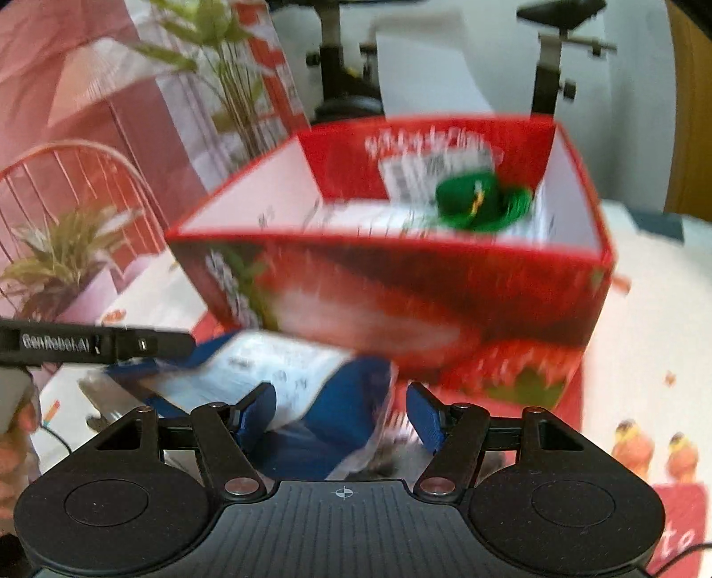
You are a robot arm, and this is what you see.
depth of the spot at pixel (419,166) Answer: around 0.332 metres
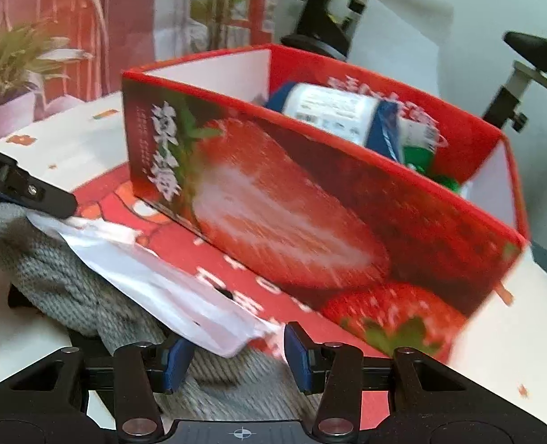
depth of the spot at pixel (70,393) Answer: around 0.057 metres
